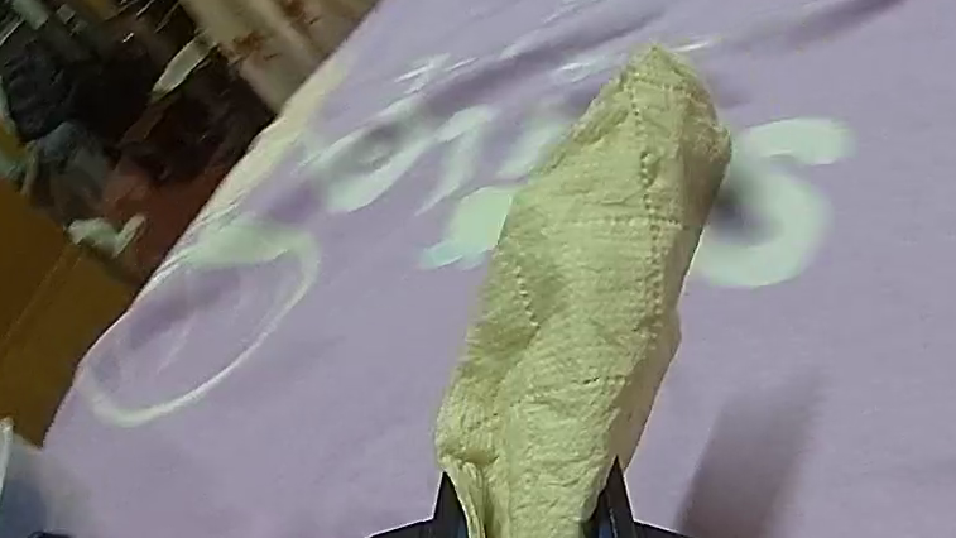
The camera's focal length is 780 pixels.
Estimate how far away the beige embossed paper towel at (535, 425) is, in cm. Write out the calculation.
Actual size: about 2.9 cm
Endpoints: (439, 410), (638, 442)
Size in the image = sqrt((638 - 439)^2 + (442 - 410)^2) = 202 px
Distance = focal length * actual size / size in the image = 780 * 2.9 / 202 = 11.2 cm
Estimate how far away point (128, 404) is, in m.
0.339
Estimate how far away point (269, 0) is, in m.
1.737
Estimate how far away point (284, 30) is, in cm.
178.5
